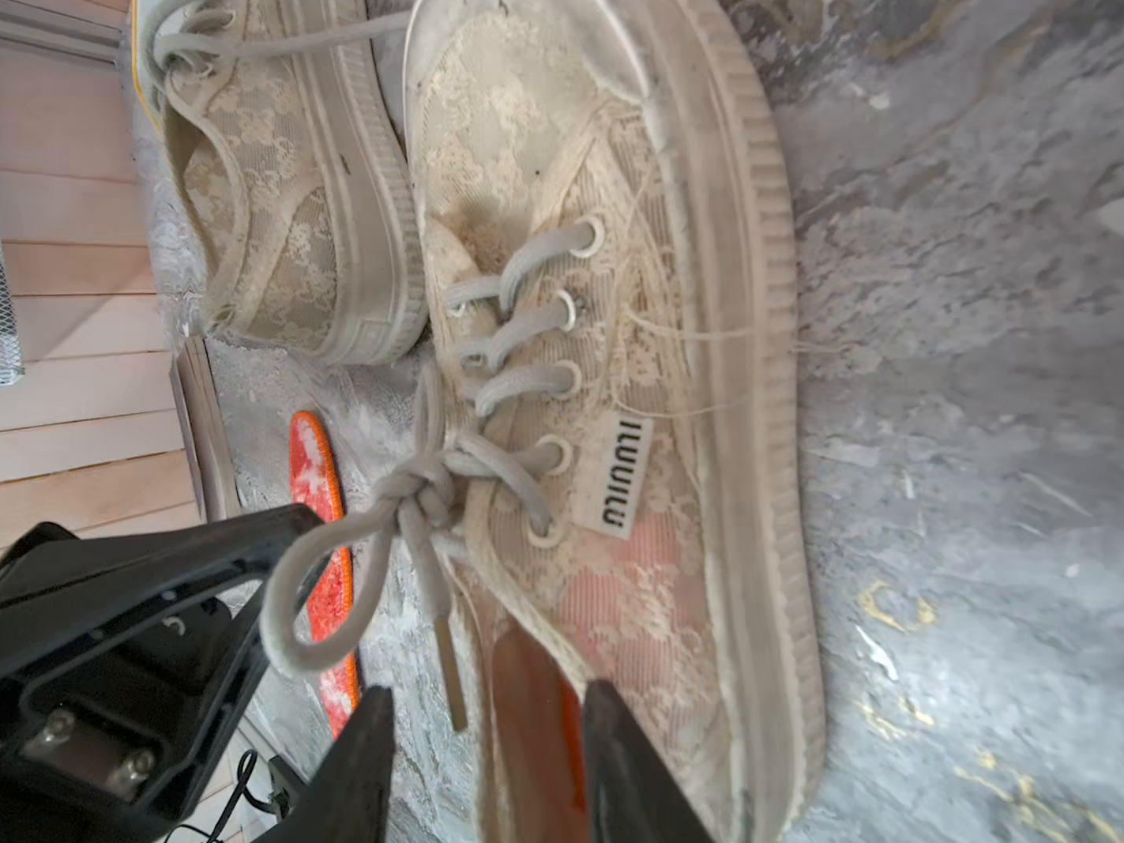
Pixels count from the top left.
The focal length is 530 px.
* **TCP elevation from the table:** 9.6 cm.
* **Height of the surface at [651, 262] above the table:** 4.6 cm.
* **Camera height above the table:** 15.3 cm.
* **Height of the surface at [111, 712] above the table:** 14.4 cm.
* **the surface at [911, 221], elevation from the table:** 0.0 cm.
